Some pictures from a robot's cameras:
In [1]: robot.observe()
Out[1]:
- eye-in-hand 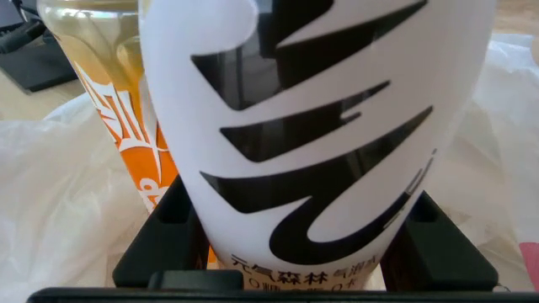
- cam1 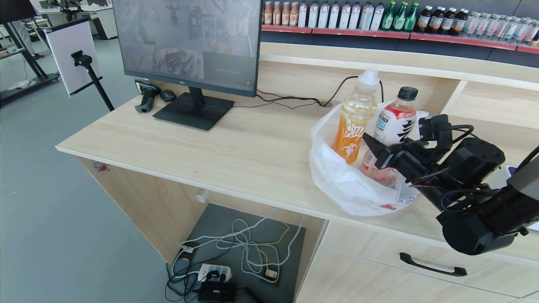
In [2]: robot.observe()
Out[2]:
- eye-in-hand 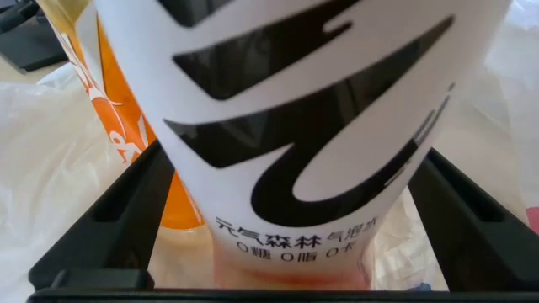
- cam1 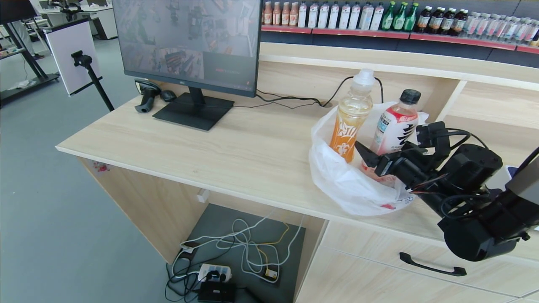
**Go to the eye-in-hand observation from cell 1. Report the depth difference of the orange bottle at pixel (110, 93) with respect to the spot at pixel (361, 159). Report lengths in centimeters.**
4.6 cm farther.

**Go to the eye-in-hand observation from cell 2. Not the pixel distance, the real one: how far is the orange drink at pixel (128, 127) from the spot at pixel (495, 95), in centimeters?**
Best guess: 18.0 cm.

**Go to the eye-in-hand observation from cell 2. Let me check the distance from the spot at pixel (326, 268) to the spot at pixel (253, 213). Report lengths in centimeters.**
Close to 2.9 cm.

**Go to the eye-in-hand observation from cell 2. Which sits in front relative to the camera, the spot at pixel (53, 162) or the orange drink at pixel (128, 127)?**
The orange drink at pixel (128, 127) is closer to the camera.

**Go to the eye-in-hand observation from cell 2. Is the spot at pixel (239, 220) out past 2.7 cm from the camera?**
Yep.

